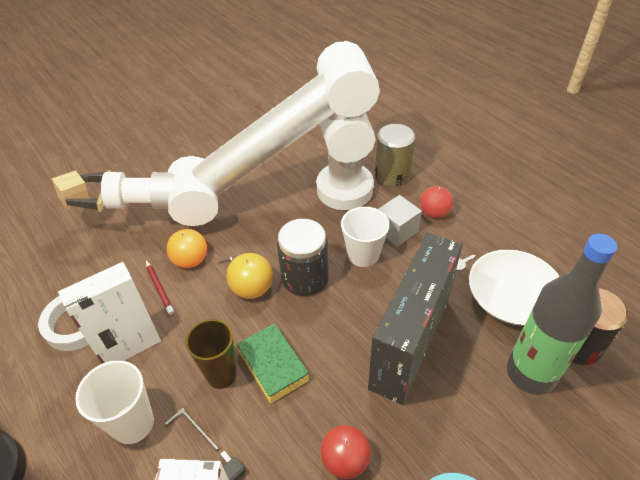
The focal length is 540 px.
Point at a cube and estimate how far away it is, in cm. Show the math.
Position in the image: (70, 187)
Edges: (57, 194), (85, 185)
Span in pixels = √((85 − 57)² + (194 − 185)²) = 29 px
Actual span ≈ 5.0 cm
Depth = focal length × actual span / span in pixels = 540 × 5.0 / 29 = 93.1 cm
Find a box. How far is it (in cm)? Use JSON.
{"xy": [412, 318], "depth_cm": 72.8}
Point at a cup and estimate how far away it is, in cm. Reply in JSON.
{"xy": [211, 345], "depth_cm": 82.4}
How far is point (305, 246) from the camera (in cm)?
86.5
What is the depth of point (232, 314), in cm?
92.1
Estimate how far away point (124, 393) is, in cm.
79.0
